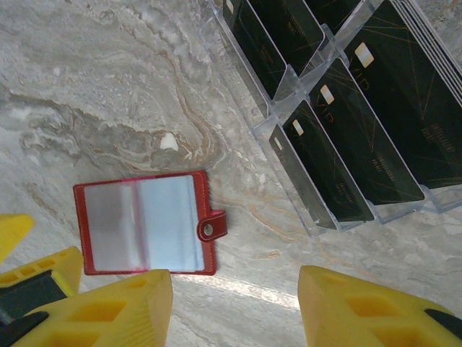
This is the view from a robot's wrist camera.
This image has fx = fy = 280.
tool-frame up/down offset to the credit cards at [339, 130]	up: 2 cm
end effector lateral offset to the credit cards at [339, 130]	right: 7 cm
